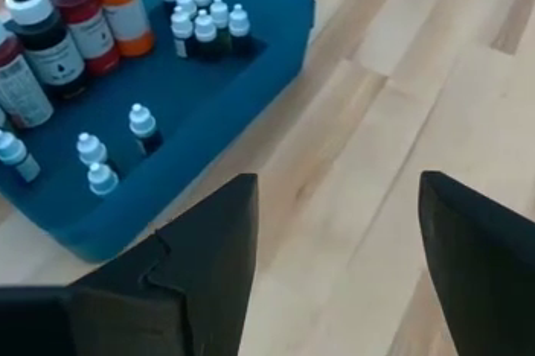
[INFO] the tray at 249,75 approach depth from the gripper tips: 244 mm
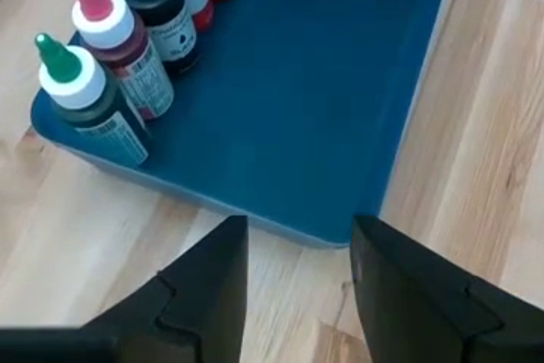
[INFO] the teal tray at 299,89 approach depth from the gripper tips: 224 mm
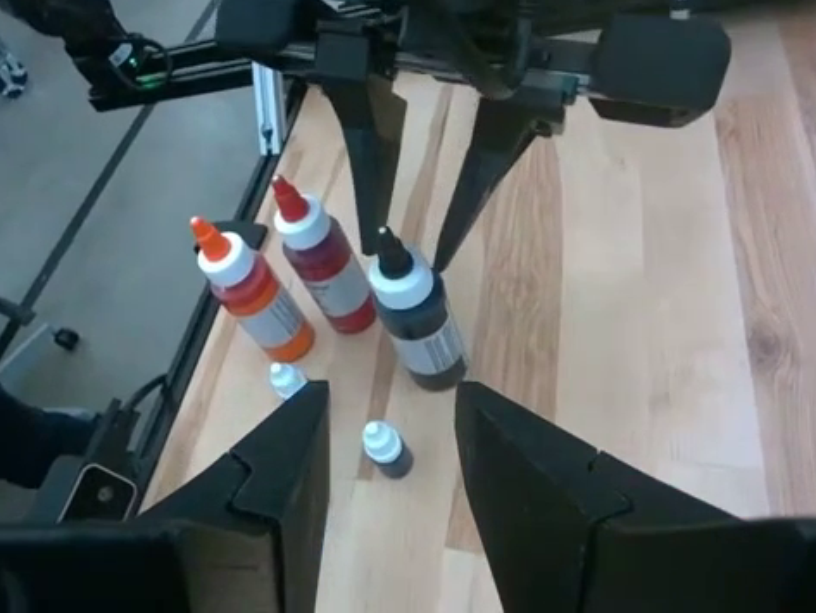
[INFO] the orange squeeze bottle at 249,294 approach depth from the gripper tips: 193 mm
